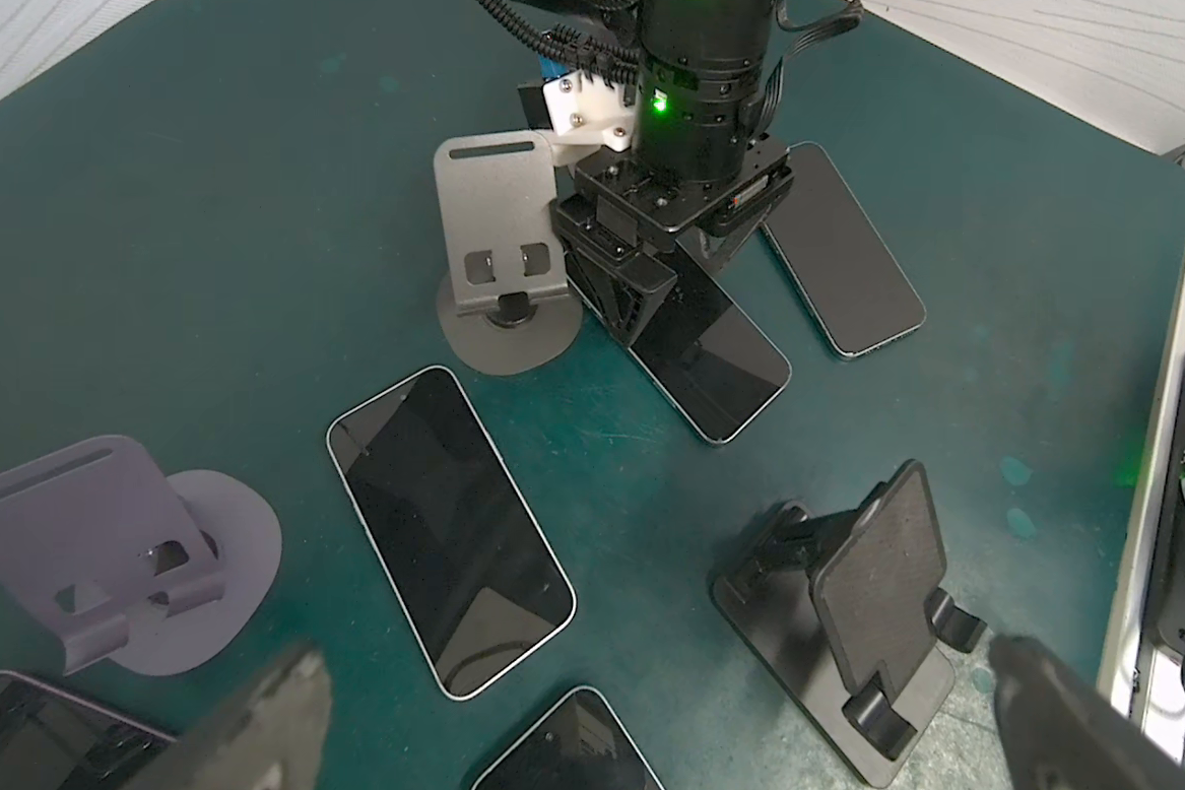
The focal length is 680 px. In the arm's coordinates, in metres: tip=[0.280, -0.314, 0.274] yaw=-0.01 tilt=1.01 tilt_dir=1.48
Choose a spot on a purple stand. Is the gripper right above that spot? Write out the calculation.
Purple stand: pixel (118, 542)
Where the gripper would land: (589, 715)
Offset right in the picture: about -0.184 m
Offset up in the picture: about 0.052 m
Picture right, in the arm's axes = (cos(yaw), sin(yaw)) = (cos(-0.01), sin(-0.01)) = (1.000, -0.010)
Picture up, in the arm's axes = (-sin(yaw), cos(yaw)) = (0.010, 1.000)
Move = offset right * picture right + offset up * picture up = -0.184 * (1.000, -0.010) + 0.052 * (0.010, 1.000) = (-0.183, 0.054) m
Target = tip + move = (0.280, -0.314) + (-0.183, 0.054) = (0.097, -0.260) m
Distance to move = sqrt((-0.183)^2 + 0.054^2) = 0.191 m
Lined up (within 0.02 m)? 0.191 >= 0.02, so no
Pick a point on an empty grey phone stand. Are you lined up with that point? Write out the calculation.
Empty grey phone stand: pixel (499, 238)
Where the gripper would land: (589, 715)
Offset right in the picture: about -0.058 m
Offset up in the picture: about 0.195 m
Picture right, in the arm's axes = (cos(yaw), sin(yaw)) = (cos(-0.01), sin(-0.01)) = (1.000, -0.010)
Picture up, in the arm's axes = (-sin(yaw), cos(yaw)) = (0.010, 1.000)
Move = offset right * picture right + offset up * picture up = -0.058 * (1.000, -0.010) + 0.195 * (0.010, 1.000) = (-0.056, 0.196) m
Target = tip + move = (0.280, -0.314) + (-0.056, 0.196) = (0.224, -0.118) m
Distance to move = sqrt((-0.056)^2 + 0.196^2) = 0.204 m
Lined up (within 0.02 m)? 0.204 >= 0.02, so no
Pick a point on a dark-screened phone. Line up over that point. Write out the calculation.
Dark-screened phone: pixel (709, 361)
Where the gripper would land: (589, 715)
Offset right in the picture: about 0.063 m
Offset up in the picture: about 0.173 m
Picture right, in the arm's axes = (cos(yaw), sin(yaw)) = (cos(-0.01), sin(-0.01)) = (1.000, -0.010)
Picture up, in the arm's axes = (-sin(yaw), cos(yaw)) = (0.010, 1.000)
Move = offset right * picture right + offset up * picture up = 0.063 * (1.000, -0.010) + 0.173 * (0.010, 1.000) = (0.065, 0.172) m
Target = tip + move = (0.280, -0.314) + (0.065, 0.172) = (0.345, -0.142) m
Distance to move = sqrt(0.065^2 + 0.172^2) = 0.184 m
Lined up before the move (within 0.02 m)? 0.184 >= 0.02, so no
